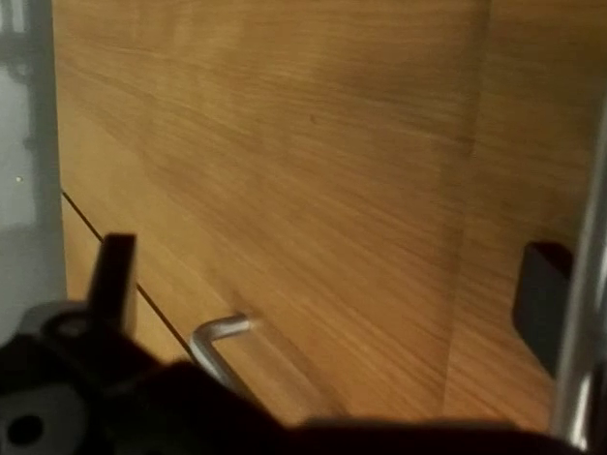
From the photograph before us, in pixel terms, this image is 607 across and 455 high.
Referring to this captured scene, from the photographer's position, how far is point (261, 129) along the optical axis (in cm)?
31.4

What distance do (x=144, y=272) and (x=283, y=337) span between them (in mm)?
223

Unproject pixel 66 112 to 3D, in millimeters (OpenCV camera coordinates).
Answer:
(-245, -119, 704)

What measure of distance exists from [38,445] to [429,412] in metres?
0.153

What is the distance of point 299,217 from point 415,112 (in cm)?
8.8

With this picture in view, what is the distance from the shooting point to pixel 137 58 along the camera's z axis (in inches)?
18.11

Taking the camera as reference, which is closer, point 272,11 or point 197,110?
point 272,11

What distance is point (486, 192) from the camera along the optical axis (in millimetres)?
200

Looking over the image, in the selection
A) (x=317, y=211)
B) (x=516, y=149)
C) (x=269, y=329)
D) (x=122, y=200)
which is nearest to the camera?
(x=516, y=149)

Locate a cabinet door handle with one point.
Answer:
(205, 347)

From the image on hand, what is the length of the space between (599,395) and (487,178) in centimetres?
7.7

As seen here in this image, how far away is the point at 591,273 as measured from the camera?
0.132 meters

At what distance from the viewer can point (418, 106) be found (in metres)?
0.220

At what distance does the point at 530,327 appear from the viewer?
16.5 centimetres

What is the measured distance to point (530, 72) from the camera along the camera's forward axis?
18.0cm

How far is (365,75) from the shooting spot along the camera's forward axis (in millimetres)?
240

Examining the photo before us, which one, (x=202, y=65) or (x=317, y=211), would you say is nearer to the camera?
(x=317, y=211)

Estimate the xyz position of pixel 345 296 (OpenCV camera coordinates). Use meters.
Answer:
(0.015, 0.026, 0.274)
